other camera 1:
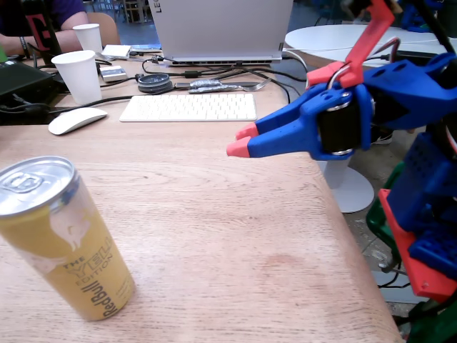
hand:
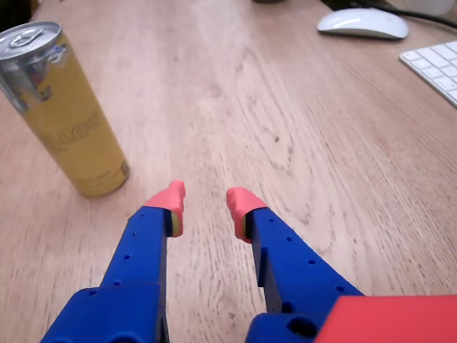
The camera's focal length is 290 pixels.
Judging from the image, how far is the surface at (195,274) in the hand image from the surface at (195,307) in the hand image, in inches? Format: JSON {"answer_in": 0.9}
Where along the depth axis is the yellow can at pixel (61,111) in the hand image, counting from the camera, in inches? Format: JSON {"answer_in": 7.6}
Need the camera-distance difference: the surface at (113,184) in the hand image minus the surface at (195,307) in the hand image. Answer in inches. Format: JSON {"answer_in": 2.5}
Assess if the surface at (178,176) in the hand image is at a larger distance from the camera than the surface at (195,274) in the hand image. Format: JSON {"answer": true}
